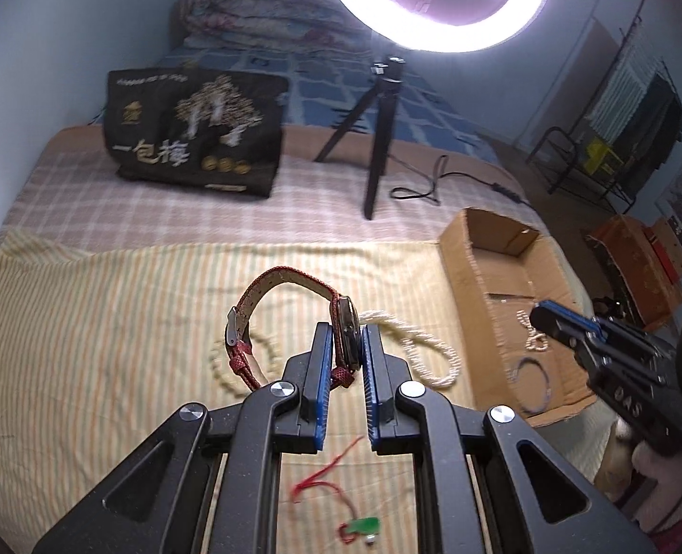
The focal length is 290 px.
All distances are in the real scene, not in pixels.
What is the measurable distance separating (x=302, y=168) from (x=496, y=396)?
14.65 inches

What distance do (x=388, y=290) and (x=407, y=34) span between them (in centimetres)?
27.8

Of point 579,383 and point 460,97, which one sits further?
point 460,97

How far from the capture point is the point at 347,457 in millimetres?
208

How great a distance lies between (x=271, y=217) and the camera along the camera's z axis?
0.331 metres

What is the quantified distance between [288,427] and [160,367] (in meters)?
0.196

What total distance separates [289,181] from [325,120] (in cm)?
24.7

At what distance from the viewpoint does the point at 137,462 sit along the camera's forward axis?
0.151 feet

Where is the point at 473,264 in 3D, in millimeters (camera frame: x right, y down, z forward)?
(133, -11, 276)

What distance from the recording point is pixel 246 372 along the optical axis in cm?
11.3

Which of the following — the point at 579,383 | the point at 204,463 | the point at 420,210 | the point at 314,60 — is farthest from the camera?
the point at 314,60

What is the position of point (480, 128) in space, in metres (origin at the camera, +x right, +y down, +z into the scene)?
(0.979, -1.028, 1.708)

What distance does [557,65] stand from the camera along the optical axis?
47.02 inches

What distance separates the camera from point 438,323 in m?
0.304

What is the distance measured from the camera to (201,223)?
0.974 ft

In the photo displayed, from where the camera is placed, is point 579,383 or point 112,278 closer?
point 112,278

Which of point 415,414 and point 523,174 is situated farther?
point 523,174

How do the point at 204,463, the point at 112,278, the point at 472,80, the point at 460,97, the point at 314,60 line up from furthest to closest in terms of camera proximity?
1. the point at 460,97
2. the point at 472,80
3. the point at 314,60
4. the point at 112,278
5. the point at 204,463

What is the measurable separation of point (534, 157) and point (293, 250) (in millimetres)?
2286

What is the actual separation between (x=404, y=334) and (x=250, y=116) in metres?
0.277

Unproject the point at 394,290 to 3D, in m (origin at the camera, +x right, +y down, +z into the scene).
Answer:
(0.058, 0.015, 0.314)

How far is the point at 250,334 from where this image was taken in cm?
24.8

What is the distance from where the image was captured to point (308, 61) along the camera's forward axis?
0.764 meters
